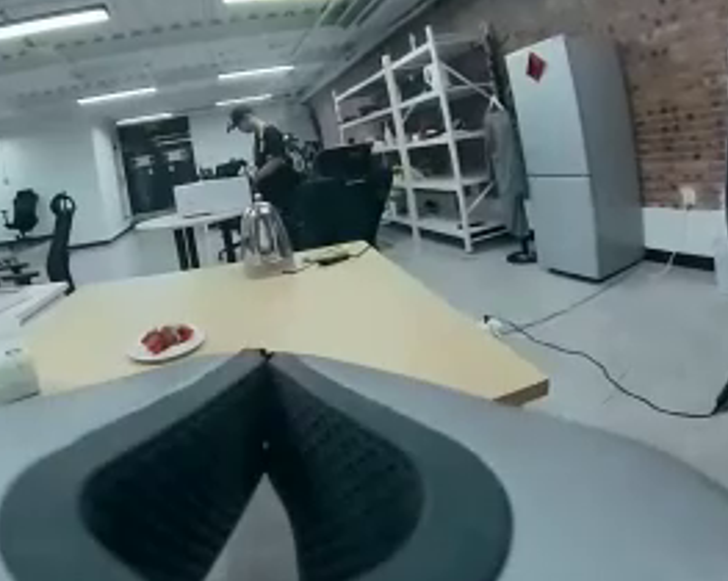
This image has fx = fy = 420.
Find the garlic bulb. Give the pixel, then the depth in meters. Garlic bulb not visible.
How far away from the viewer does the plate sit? 0.76 meters.
